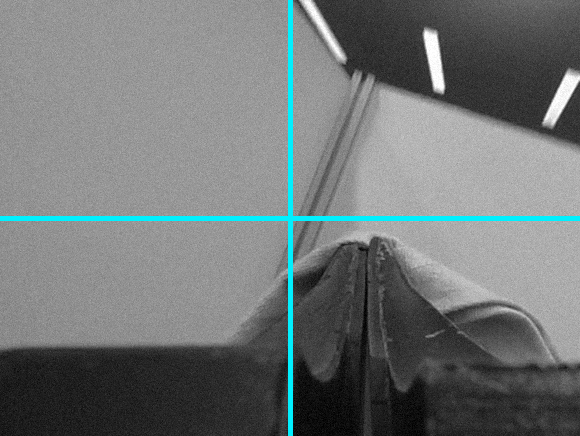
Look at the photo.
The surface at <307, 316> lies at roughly 9.5 centimeters from the camera.
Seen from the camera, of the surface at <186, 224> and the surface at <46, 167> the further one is the surface at <186, 224>.
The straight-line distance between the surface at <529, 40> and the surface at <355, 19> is 77.8 centimeters.
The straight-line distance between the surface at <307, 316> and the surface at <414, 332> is 1.9 centimeters.
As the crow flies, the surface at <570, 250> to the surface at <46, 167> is 58.9 centimeters.
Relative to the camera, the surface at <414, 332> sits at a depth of 8.6 centimeters.
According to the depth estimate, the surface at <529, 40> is 215.5 centimeters from the camera.
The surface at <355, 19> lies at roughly 248.2 centimeters from the camera.
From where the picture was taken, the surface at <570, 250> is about 67.2 centimeters away.
